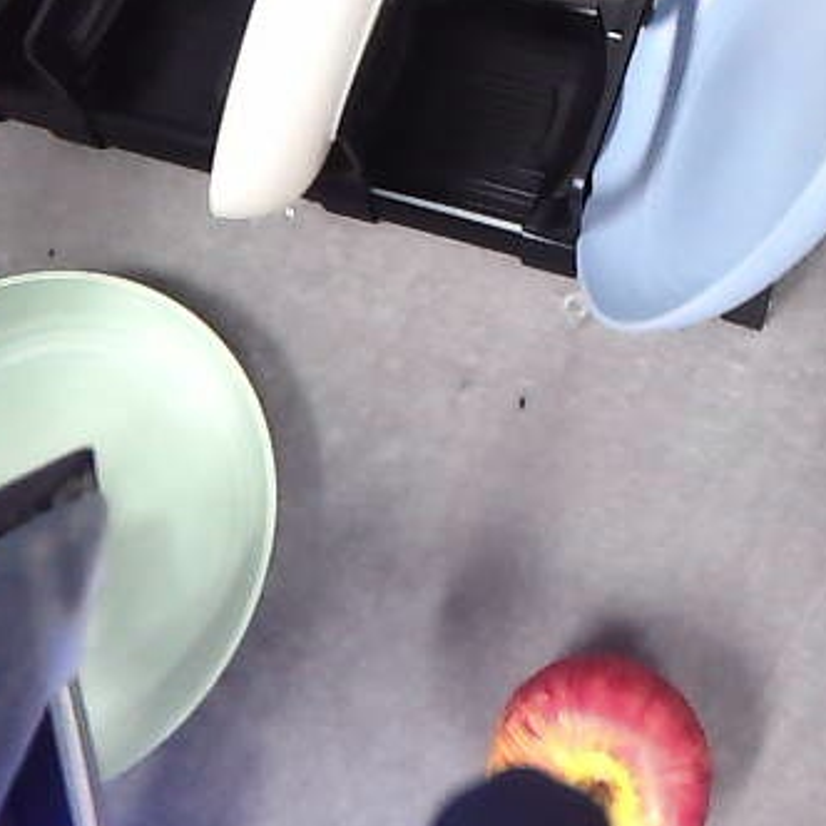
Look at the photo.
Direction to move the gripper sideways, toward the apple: right.
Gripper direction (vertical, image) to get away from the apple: up.
